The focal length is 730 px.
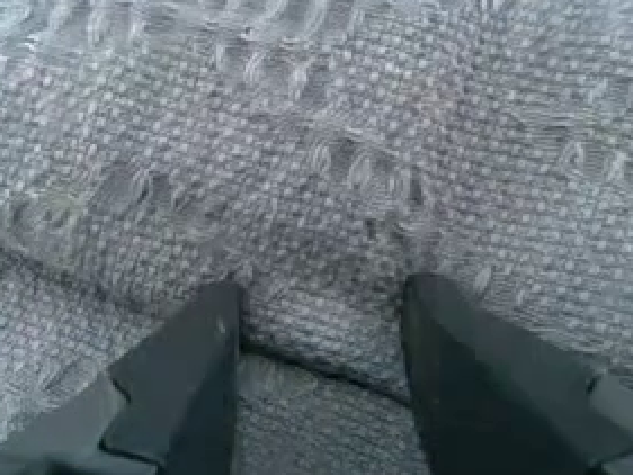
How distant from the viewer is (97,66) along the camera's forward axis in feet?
0.346

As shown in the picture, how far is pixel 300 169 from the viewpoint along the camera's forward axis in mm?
103

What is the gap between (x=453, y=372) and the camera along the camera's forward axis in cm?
8.8

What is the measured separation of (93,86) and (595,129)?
0.239ft

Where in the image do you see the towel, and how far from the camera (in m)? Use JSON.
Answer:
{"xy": [325, 291], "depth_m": 0.104}

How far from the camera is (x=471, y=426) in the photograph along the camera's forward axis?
0.084 meters

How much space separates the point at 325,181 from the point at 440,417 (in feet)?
0.114

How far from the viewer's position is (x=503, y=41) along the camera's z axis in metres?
0.109

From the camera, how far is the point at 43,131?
10.4cm

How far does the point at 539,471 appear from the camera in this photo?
70mm

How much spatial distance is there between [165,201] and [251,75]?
0.073 feet

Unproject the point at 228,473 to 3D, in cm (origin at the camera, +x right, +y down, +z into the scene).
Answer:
(-1.1, 3.0, 9.4)

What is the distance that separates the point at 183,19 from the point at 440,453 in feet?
0.231

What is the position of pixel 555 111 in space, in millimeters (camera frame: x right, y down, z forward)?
(34, -18, 106)

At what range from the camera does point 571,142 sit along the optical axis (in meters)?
0.106
